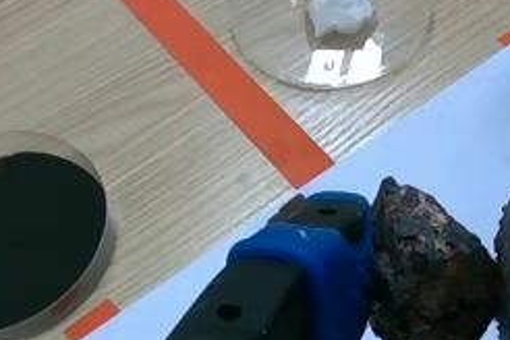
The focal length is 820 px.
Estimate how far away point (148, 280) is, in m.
0.30
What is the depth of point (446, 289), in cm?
14.1
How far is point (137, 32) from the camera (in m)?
0.36
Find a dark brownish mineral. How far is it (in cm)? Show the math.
Position in the image: (436, 278)
Edge pixels: (376, 278), (501, 280)
Apparent span = √((501 − 376)² + (280 − 278)²) = 125 px
Actual span ≈ 2.3 cm
Distance = focal length × actual span ÷ apparent span = 820 × 2.3 ÷ 125 = 15.1 cm
